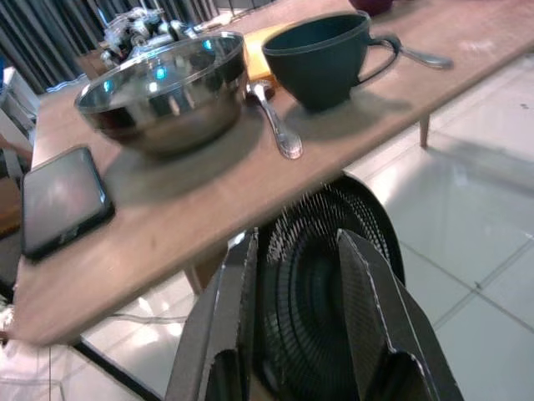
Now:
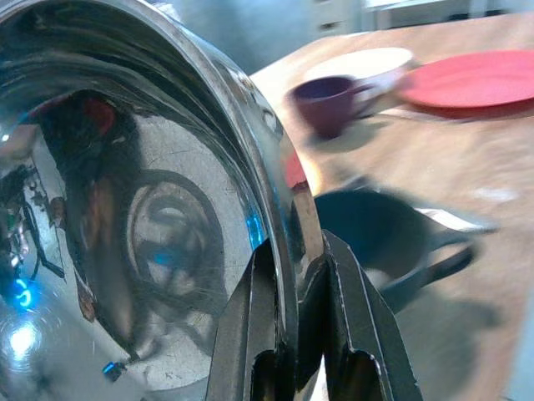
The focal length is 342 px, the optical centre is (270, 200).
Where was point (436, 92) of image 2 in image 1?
out of view
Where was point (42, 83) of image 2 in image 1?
out of view
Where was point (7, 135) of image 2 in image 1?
out of view
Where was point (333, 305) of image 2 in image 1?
on the gripper
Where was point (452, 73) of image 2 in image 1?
out of view
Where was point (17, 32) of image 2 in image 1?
out of view
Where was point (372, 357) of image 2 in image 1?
on the gripper
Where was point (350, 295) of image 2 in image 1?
on the gripper
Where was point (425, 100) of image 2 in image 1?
out of view
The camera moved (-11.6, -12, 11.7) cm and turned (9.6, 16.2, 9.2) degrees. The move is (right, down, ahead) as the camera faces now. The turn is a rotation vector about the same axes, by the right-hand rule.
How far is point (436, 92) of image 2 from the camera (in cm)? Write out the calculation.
Match in image 1: out of view, so can't triangulate
Depth ≈ 45.9 cm
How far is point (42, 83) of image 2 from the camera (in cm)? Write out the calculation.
Match in image 1: out of view, so can't triangulate
Depth ≈ 13.2 cm
